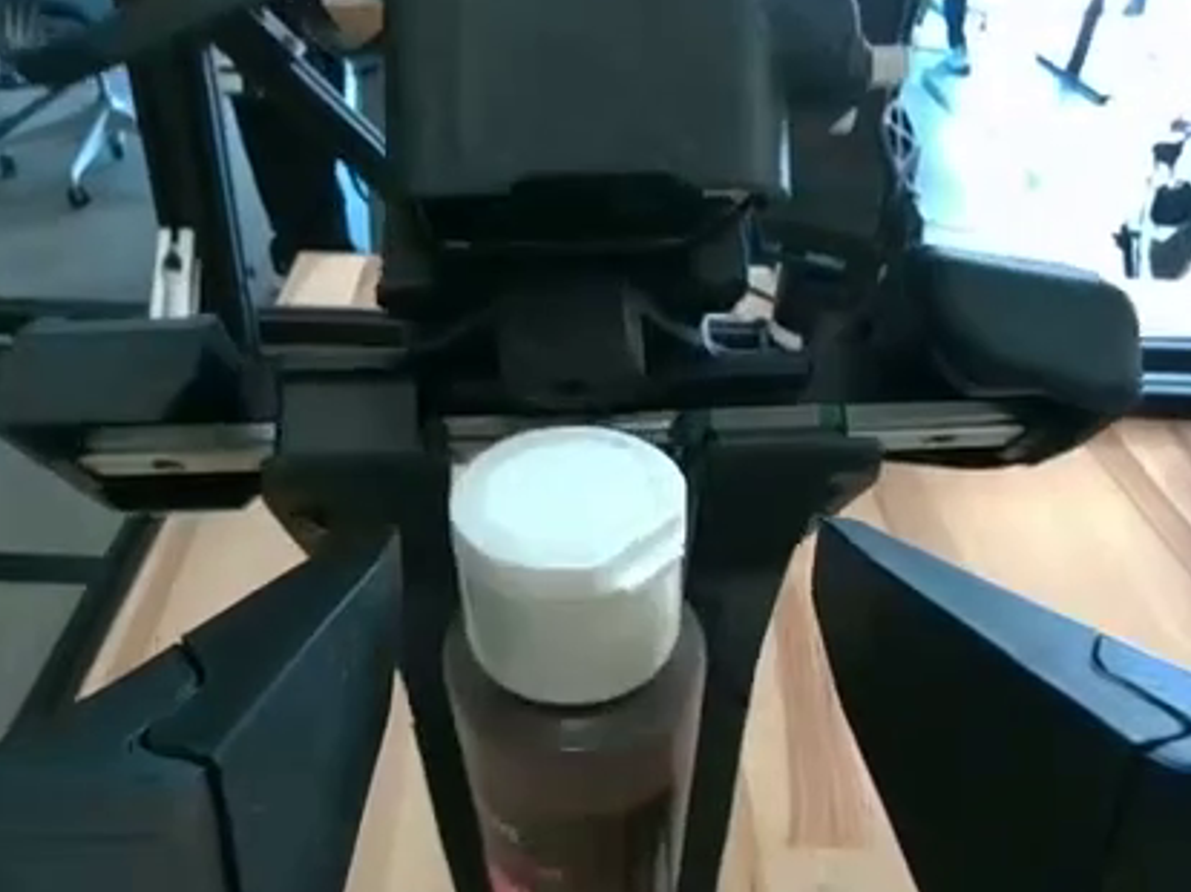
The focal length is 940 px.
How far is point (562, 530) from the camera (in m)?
0.10
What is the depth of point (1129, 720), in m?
0.06
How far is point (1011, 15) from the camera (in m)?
4.06
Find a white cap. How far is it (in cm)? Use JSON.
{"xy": [568, 559], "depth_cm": 9.8}
